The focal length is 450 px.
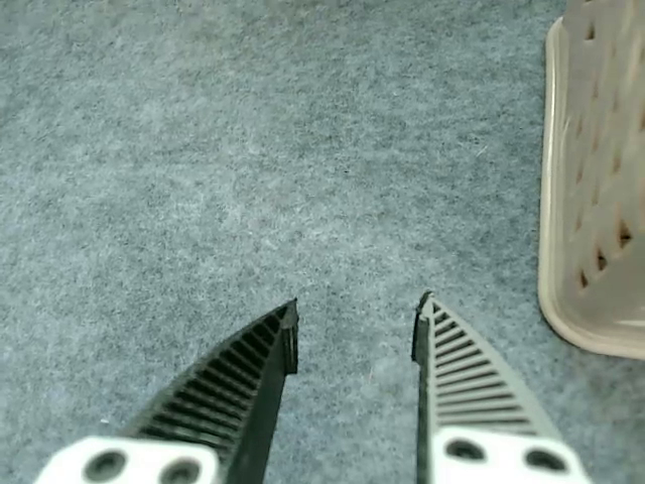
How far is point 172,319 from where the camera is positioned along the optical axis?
18.1 cm

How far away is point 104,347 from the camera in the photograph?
7.20 inches

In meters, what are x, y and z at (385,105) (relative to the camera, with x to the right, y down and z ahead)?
(0.028, -0.059, 0.197)

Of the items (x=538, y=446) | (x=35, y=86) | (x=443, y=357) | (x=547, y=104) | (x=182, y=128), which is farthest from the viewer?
(x=35, y=86)

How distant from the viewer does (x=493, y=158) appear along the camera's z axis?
17.6cm

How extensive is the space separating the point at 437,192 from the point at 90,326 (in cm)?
15.1

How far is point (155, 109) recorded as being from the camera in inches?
8.97

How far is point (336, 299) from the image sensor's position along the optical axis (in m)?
0.17

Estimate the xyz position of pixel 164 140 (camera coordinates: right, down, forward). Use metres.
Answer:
(-0.075, -0.048, 0.218)

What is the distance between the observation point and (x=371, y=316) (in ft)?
0.54

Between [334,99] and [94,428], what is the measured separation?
165mm

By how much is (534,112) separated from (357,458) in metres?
0.14

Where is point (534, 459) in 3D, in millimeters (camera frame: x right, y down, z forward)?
(34, 34, 72)

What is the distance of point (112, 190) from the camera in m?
0.21

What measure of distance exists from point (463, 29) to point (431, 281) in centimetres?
11.8

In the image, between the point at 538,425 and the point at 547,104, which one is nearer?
the point at 538,425

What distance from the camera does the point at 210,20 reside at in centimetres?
24.5

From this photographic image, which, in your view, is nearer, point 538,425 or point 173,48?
point 538,425

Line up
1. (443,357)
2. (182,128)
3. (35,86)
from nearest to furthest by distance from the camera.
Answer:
(443,357) → (182,128) → (35,86)

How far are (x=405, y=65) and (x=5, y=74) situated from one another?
9.25 inches

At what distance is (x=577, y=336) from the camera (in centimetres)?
14.2

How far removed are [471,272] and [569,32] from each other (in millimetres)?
98

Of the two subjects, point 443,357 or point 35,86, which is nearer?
point 443,357
